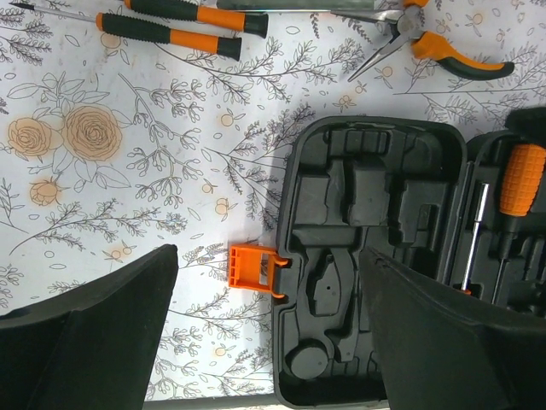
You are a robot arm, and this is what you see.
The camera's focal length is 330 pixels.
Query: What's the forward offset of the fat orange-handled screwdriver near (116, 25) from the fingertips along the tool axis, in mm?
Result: 147 mm.
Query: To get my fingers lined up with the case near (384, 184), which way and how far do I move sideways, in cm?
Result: Right: 8.9 cm.
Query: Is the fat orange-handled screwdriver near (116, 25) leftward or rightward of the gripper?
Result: Left.
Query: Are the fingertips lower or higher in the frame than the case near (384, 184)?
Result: Lower.
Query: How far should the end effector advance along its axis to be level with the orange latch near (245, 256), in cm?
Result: 6.4 cm.
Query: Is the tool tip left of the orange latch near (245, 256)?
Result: No.
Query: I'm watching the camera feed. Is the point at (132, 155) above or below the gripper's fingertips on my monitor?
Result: Above.
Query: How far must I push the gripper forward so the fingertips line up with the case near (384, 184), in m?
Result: 0.099 m.
